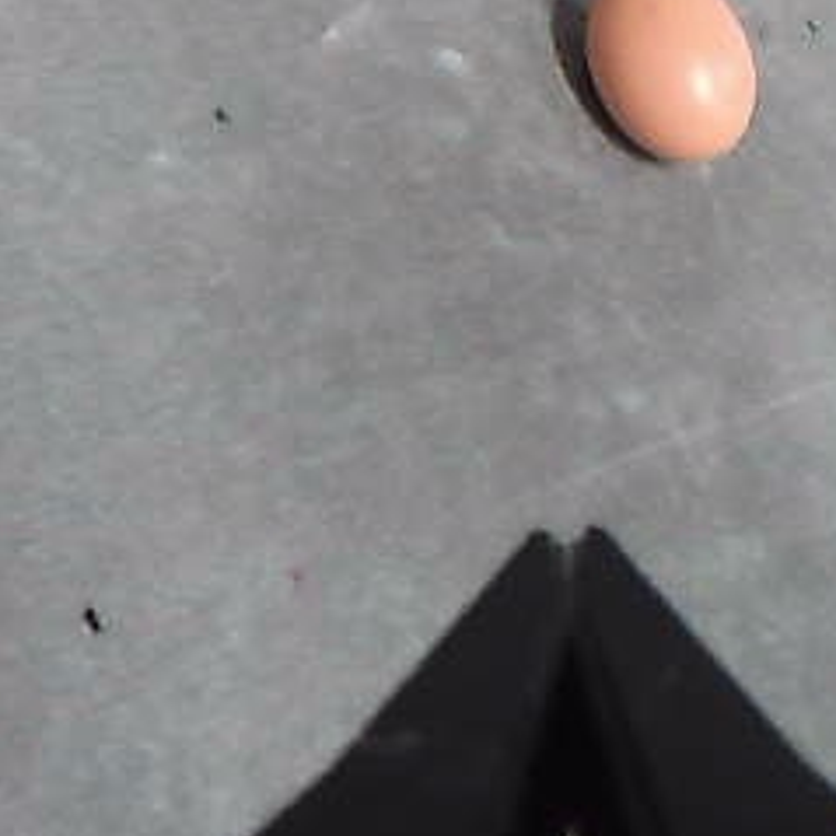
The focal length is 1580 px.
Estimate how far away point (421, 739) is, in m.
0.089
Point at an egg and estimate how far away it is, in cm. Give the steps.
Location: (666, 40)
Edges: (600, 97), (741, 27)
Span in the image = √((741 − 600)² + (97 − 27)²) = 157 px
Physical span ≈ 4.5 cm
Depth = focal length × physical span ÷ span in the image = 1580 × 4.5 ÷ 157 = 45.3 cm
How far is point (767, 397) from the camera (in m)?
0.429
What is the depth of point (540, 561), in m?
0.113
